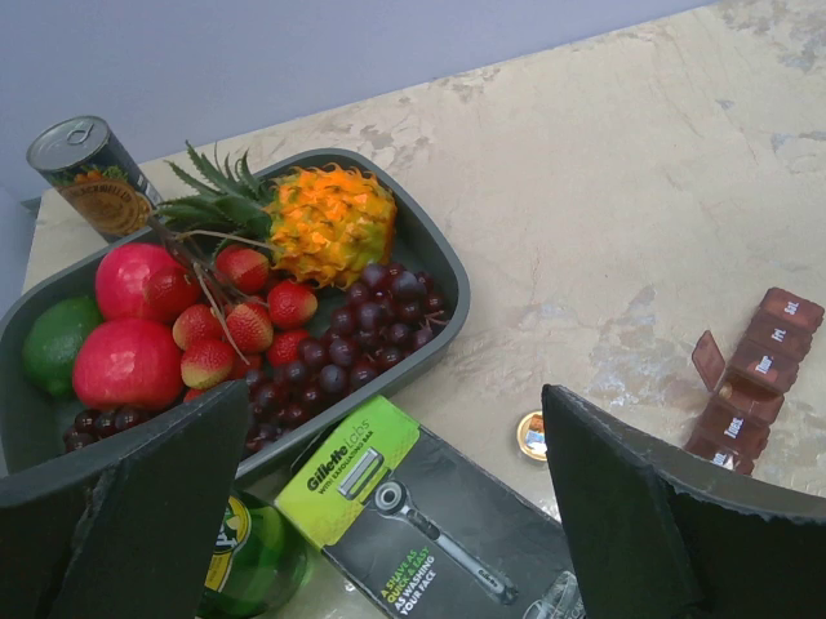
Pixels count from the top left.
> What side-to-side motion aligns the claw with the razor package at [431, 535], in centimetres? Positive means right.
1.4
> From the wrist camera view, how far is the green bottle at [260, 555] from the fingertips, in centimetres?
18.1
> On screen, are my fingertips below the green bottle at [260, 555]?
no
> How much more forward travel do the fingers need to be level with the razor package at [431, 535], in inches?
0.7
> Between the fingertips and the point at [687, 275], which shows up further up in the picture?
the point at [687, 275]
